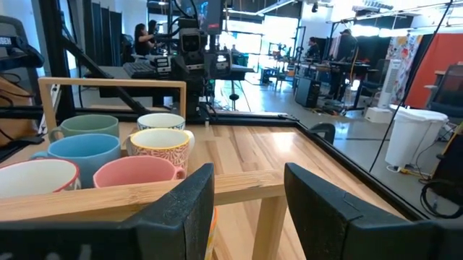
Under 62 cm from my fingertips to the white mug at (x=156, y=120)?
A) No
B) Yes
B

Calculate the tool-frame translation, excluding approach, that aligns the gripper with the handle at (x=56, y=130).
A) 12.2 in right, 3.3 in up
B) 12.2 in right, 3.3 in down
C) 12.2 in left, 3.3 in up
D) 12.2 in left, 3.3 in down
D

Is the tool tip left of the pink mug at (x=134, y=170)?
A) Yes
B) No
B

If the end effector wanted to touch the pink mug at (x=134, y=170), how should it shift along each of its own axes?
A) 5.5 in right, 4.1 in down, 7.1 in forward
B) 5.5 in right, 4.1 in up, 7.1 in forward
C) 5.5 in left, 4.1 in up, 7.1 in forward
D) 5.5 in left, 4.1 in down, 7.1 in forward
D

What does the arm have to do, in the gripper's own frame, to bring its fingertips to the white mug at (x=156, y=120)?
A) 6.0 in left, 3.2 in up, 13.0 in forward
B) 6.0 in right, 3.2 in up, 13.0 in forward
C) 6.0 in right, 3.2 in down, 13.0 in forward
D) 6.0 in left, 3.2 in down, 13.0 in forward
D

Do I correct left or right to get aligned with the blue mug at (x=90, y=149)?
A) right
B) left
B

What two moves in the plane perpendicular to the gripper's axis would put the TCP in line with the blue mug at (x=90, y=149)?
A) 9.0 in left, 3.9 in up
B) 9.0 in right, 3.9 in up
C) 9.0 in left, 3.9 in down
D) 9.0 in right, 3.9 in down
C

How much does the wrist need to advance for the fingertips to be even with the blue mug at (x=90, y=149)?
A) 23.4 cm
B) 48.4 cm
A

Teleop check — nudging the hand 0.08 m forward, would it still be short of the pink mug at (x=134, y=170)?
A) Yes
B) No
A

